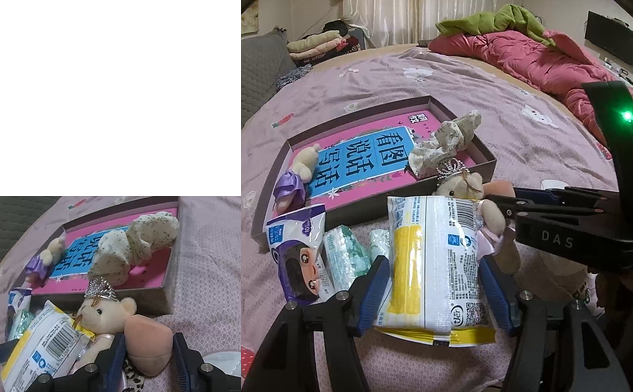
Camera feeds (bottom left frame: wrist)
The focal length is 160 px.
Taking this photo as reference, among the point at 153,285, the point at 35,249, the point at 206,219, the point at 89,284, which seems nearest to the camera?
the point at 89,284

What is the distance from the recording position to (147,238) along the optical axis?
131 mm

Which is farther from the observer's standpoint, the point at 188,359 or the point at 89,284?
the point at 89,284

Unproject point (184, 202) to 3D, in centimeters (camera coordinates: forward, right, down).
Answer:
(24.7, 11.0, -17.0)

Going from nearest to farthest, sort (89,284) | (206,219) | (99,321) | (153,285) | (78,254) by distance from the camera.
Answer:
1. (99,321)
2. (89,284)
3. (153,285)
4. (206,219)
5. (78,254)

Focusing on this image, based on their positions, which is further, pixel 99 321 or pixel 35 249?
pixel 35 249

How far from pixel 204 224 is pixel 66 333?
0.712 feet

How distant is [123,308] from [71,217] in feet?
1.44

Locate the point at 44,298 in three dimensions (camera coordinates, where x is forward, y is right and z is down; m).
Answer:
(0.195, -0.101, 0.006)

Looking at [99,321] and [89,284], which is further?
[89,284]

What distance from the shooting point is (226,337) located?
104 mm

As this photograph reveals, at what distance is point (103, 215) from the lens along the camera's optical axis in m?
0.33

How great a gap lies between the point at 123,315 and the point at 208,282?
9.0 cm

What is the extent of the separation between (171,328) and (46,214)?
74.4 cm

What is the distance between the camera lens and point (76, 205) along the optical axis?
509 mm

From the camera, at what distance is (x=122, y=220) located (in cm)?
30.0

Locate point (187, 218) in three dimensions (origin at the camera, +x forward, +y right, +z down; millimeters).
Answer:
(216, 99, -119)

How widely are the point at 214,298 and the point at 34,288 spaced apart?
0.30m

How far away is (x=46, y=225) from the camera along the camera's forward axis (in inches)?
20.22

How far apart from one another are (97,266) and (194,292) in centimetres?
9.1

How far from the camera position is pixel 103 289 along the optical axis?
4.99 inches

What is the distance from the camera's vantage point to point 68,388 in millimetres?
69

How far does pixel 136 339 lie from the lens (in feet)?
0.36
